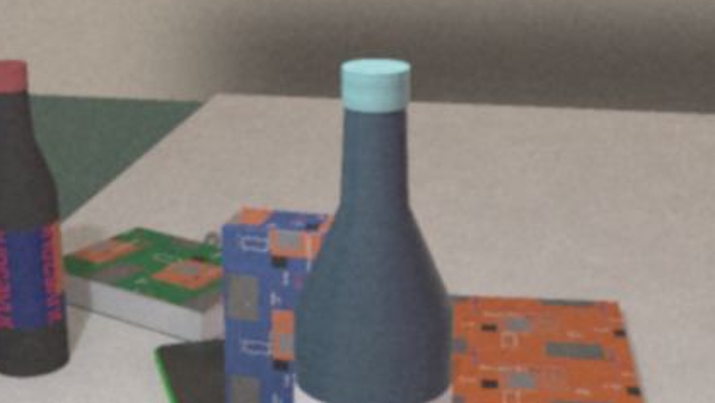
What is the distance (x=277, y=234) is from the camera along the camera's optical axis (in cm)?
79.6

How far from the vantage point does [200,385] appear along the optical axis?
0.954m

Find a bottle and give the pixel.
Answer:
(19, 234)

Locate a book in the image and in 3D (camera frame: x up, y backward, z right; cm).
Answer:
(543, 366), at (-12.0, -97.8, 13.5)

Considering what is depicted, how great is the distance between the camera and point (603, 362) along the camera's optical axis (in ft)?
3.229

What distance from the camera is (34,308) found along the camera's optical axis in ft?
3.172

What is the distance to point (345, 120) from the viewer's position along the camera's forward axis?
59.9cm

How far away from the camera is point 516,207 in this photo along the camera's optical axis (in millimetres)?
1374

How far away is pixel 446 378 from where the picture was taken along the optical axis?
62.5cm

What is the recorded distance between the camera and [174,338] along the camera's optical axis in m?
1.052

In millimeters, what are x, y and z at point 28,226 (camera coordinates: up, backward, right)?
(-18, -947, -236)

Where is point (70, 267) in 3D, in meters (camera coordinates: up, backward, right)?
(-0.056, -1.119, -0.243)
